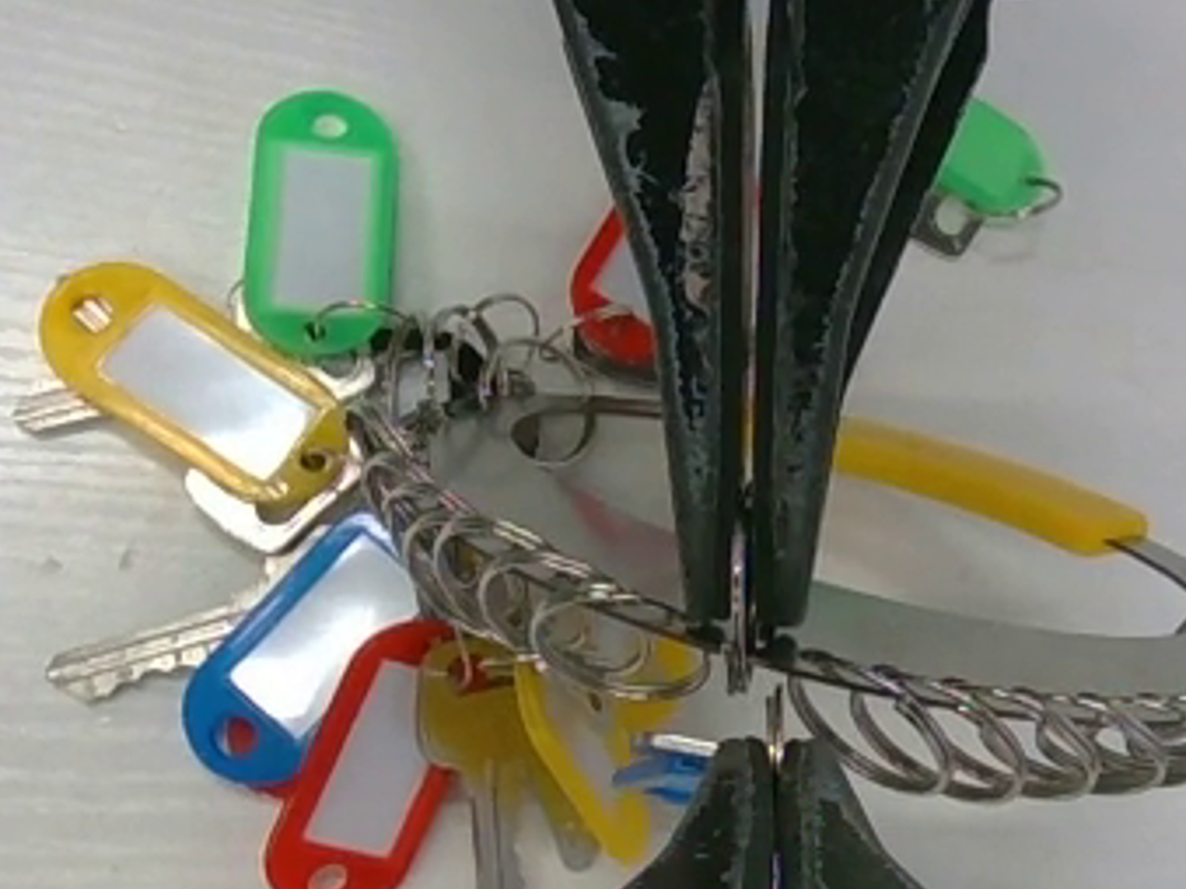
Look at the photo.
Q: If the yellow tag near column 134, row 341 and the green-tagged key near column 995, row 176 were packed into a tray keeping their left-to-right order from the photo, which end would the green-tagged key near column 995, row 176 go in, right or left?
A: right
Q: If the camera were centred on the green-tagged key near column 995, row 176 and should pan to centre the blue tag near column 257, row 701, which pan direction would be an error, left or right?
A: right
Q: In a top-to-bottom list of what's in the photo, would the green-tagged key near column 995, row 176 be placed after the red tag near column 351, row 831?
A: no
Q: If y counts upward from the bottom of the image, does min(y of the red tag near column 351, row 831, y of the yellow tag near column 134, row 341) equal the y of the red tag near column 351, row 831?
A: yes
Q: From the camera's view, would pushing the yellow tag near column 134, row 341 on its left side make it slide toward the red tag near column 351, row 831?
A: yes
